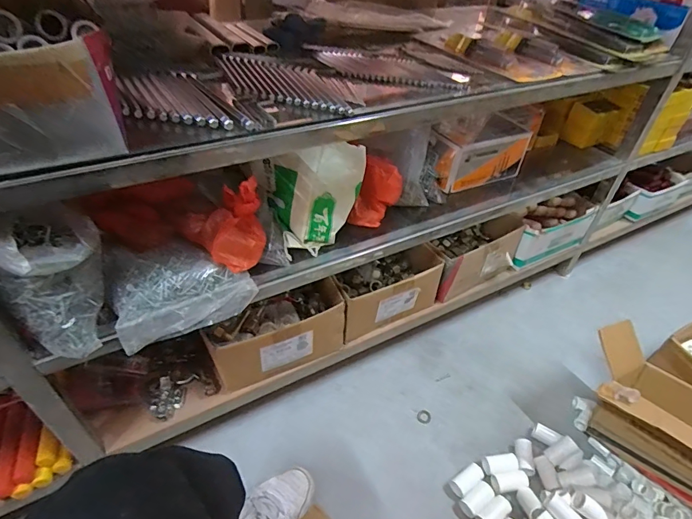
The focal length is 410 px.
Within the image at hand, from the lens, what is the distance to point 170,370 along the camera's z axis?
684mm

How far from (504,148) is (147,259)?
0.606m

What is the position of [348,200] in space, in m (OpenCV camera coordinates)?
(0.003, -0.086, 0.601)

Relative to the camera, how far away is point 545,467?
700 mm

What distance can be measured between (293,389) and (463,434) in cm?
32.7

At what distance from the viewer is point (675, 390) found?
73.8 centimetres

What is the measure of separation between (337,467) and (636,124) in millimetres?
868

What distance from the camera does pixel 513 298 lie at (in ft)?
3.354

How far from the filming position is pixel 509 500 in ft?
2.203

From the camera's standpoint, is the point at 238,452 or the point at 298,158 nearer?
the point at 298,158

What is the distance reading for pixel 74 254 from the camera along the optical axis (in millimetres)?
406

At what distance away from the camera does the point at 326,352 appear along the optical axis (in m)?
0.736

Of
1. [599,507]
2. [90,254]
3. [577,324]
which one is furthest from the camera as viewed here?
[577,324]

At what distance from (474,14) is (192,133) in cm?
91.3

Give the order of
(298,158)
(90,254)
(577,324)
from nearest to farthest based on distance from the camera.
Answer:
1. (90,254)
2. (298,158)
3. (577,324)

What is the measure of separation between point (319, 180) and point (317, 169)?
1.7cm

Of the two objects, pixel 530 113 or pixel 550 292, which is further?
pixel 550 292

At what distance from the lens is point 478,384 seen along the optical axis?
842 millimetres

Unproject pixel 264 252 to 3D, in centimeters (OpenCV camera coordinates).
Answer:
(-11.3, -1.0, 57.0)

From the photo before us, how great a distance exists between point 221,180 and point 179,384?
34.7 cm

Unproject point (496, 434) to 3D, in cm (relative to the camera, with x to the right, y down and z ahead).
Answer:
(27.9, 32.3, 75.5)

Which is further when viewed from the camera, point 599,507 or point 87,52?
point 599,507

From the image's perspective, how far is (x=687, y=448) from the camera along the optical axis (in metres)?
0.589
